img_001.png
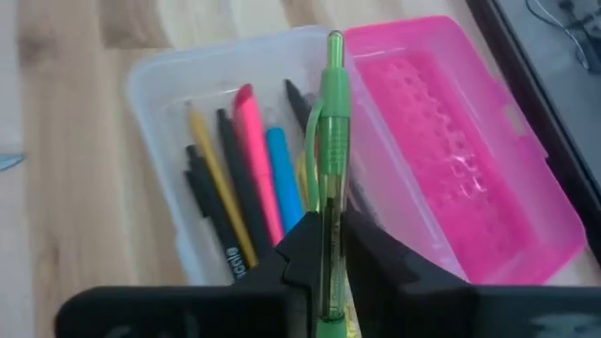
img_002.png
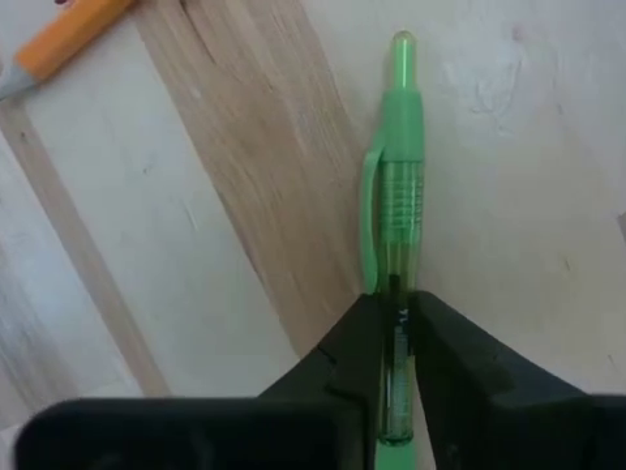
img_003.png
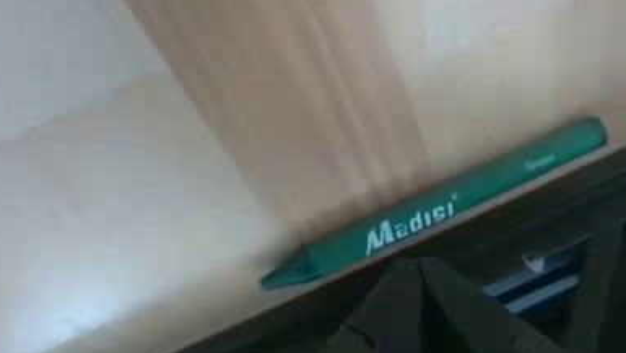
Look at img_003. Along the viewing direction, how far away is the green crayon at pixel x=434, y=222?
0.125 metres
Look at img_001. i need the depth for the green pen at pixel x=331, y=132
0.101 metres
